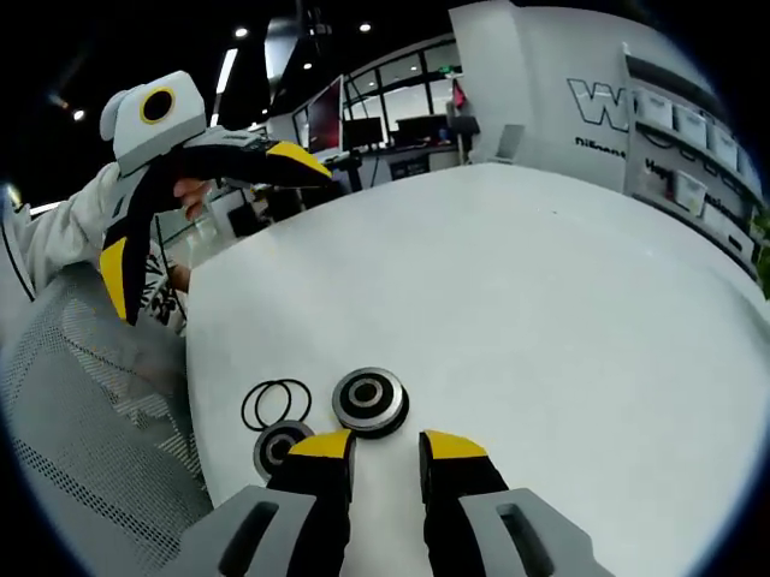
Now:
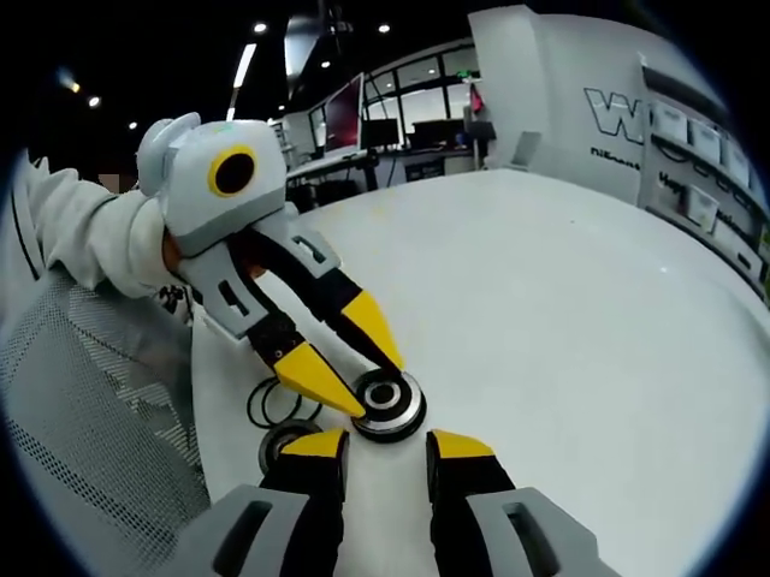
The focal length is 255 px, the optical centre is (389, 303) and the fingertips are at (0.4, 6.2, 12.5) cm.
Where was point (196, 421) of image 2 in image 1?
[194, 427]
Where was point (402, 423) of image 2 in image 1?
[384, 420]
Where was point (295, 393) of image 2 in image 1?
[286, 395]
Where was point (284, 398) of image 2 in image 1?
[276, 401]
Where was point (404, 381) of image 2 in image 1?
[386, 379]
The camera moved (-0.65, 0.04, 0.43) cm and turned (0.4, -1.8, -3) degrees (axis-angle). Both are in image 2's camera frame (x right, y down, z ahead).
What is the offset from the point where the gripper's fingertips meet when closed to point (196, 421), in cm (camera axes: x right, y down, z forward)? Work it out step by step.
Same point in image 1: (194, 427)
Lens distortion: too large to triangulate
Depth by eye ≈ 14.2 cm
Right of the camera ≈ -15.1 cm
Down from the camera ≈ 9.2 cm
From the fingertips = (right, down, depth) − fingertips = (-15.1, 9.2, 14.2) − (0.4, 6.2, 12.5) = (-15.5, 3.0, 1.7) cm
Between the fingers? no
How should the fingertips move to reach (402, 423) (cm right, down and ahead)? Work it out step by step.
Same point in image 1: (384, 420)
Lens distortion: too large to triangulate
Depth by eye ≈ 11.9 cm
Right of the camera ≈ 0.7 cm
Down from the camera ≈ 6.0 cm
From the fingertips = (right, down, depth) − fingertips = (0.7, 6.0, 11.9) − (0.4, 6.2, 12.5) = (0.3, -0.2, -0.6) cm
Between the fingers? yes
